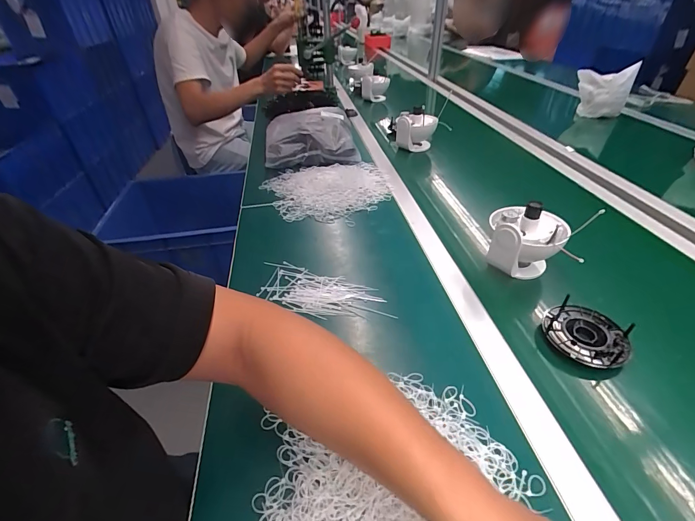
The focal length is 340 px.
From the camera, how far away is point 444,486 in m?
0.219

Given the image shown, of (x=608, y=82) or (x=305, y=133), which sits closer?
(x=305, y=133)

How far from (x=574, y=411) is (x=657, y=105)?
1439 millimetres

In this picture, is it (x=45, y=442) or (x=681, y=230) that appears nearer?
(x=45, y=442)

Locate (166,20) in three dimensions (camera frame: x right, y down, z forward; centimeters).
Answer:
(-53.8, -71.1, 101.8)

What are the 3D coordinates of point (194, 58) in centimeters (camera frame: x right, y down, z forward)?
(-49.7, -65.9, 111.9)

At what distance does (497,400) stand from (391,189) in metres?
0.542

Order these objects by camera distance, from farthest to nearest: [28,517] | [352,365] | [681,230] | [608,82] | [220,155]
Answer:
[220,155], [608,82], [681,230], [352,365], [28,517]

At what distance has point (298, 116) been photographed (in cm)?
100.7

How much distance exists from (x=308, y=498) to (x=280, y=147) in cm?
77.1

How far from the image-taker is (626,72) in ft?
3.672

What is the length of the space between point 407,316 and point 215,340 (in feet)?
1.004

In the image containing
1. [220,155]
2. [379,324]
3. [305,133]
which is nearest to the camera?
[379,324]

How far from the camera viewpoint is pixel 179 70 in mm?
1090

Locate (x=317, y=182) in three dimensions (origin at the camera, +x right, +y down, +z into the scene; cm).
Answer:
(-7.2, -18.6, 82.2)

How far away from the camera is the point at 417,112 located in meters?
1.006

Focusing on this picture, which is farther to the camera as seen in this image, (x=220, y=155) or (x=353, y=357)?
(x=220, y=155)

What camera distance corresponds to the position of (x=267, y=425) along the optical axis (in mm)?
392

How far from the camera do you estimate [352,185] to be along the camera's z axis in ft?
2.664

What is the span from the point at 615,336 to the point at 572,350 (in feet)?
0.214

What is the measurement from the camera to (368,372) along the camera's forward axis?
28.8 cm

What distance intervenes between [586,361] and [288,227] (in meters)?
0.551

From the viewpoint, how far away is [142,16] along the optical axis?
214.2cm
